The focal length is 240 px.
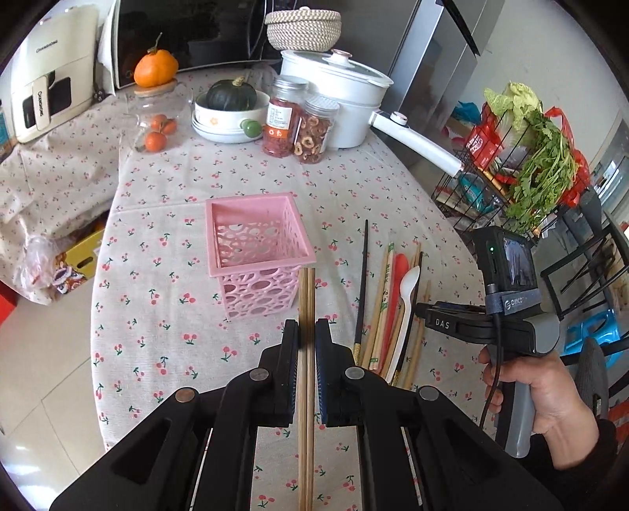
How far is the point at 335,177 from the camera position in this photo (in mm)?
419

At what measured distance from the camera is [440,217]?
433mm

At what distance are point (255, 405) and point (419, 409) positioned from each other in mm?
53

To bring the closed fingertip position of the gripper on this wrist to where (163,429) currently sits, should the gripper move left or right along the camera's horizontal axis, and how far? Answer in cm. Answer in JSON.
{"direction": "left", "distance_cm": 4.4}

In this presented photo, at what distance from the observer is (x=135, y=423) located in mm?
148

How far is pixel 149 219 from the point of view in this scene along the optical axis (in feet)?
0.911

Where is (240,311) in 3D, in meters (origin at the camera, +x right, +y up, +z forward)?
(-0.066, -0.046, 0.227)

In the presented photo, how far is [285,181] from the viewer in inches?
14.93

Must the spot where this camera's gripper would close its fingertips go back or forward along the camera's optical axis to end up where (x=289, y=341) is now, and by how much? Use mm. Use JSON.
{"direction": "back", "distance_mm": 30}

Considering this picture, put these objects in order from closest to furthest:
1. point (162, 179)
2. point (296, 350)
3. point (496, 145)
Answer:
point (296, 350) < point (162, 179) < point (496, 145)

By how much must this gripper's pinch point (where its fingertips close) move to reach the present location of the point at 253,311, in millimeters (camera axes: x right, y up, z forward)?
(-54, -12, 105)

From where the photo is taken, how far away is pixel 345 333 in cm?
25.9

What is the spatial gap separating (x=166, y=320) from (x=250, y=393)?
7.84 inches

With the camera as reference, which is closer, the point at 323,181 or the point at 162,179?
the point at 162,179

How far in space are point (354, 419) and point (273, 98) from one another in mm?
421

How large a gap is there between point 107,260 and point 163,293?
0.102 meters

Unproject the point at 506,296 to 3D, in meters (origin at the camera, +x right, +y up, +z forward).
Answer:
(0.163, -0.026, 0.146)

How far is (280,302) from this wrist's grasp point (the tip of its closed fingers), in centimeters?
10.9

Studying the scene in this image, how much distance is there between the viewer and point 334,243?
0.330 m

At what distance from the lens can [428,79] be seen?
0.535 meters

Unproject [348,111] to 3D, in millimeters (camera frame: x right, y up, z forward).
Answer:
(77, 287, 378)

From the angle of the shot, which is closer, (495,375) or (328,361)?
(328,361)

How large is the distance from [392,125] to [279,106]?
0.229 metres

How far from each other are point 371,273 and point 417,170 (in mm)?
1119

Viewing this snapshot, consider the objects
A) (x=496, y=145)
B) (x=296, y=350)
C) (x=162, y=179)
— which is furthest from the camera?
(x=496, y=145)

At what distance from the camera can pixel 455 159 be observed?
1.266 ft

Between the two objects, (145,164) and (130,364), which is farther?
(145,164)
